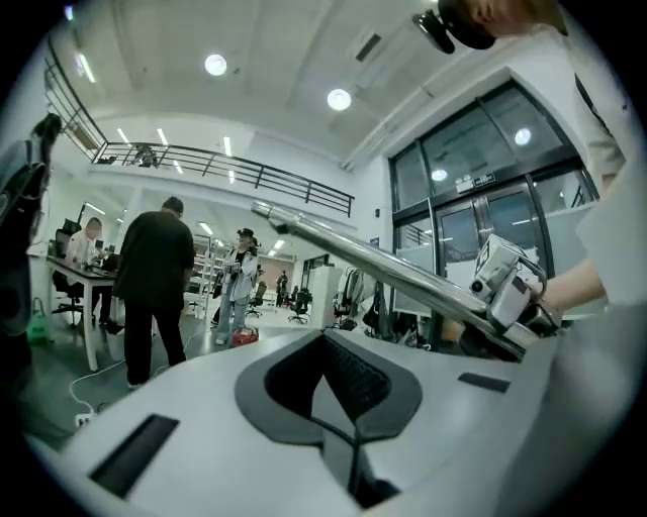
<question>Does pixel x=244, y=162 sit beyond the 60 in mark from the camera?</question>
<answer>yes</answer>
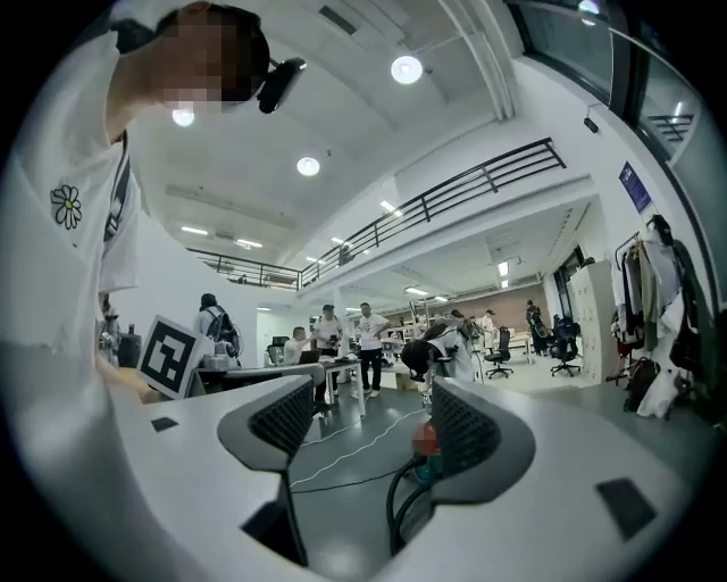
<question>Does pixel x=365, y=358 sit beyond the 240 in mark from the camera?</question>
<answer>no</answer>
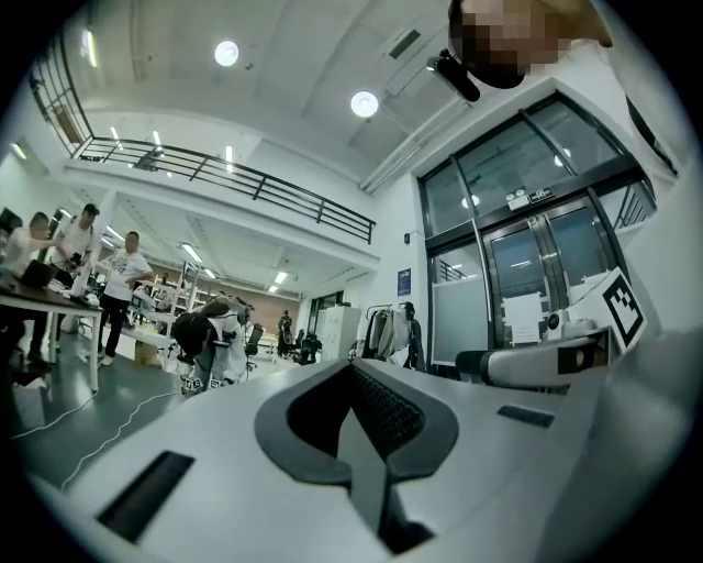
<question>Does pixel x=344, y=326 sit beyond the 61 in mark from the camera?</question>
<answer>yes</answer>
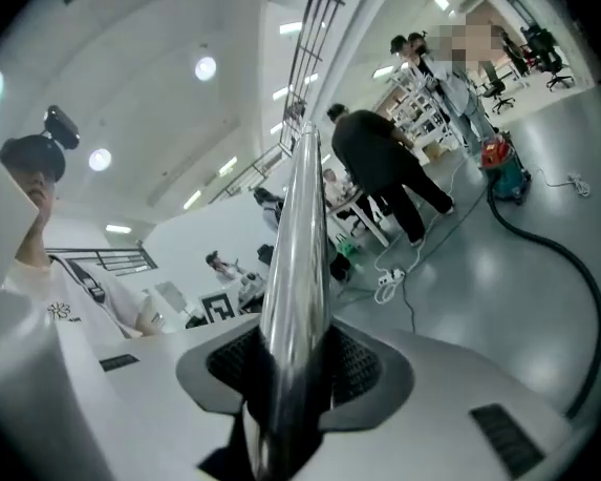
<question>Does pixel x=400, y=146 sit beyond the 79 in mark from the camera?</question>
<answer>no</answer>
